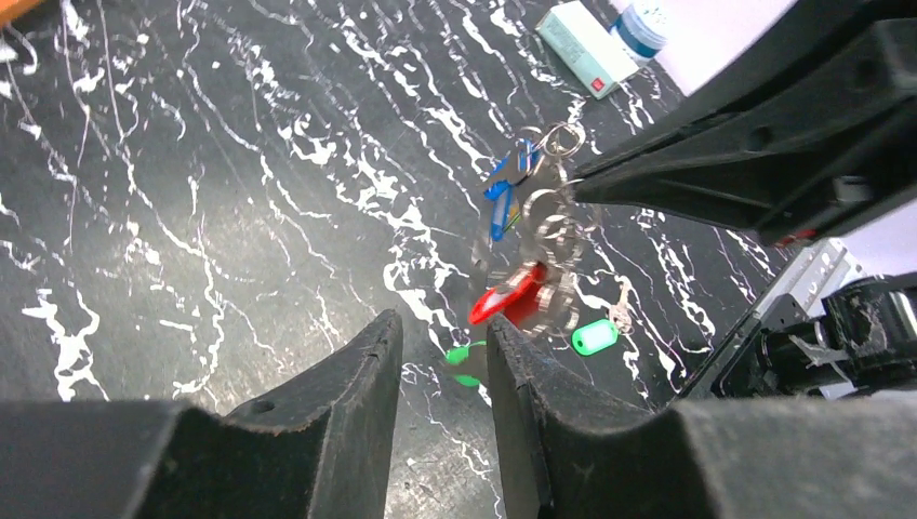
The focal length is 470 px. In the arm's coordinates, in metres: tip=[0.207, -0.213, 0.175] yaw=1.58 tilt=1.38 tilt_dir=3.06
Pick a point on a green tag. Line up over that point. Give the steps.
Green tag: at (597, 335)
Going straight down, the gripper lands at: (329, 408)
Offset right in the picture ≈ 0.212 m
Offset up in the picture ≈ 0.073 m
Picture right, in the arm's axes = (cos(yaw), sin(yaw)) = (cos(1.58), sin(1.58)) = (-0.009, 1.000)
Picture up, in the arm's axes = (-sin(yaw), cos(yaw)) = (-1.000, -0.009)
Move = offset right * picture right + offset up * picture up = 0.212 * (-0.009, 1.000) + 0.073 * (-1.000, -0.009) = (-0.075, 0.211) m
New position = tip + move = (0.207, -0.213) + (-0.075, 0.211) = (0.132, -0.002) m
Distance to move = sqrt((-0.075)^2 + 0.211^2) = 0.224 m
Lined up to begin with (within 0.02 m)? 0.224 >= 0.02, so no
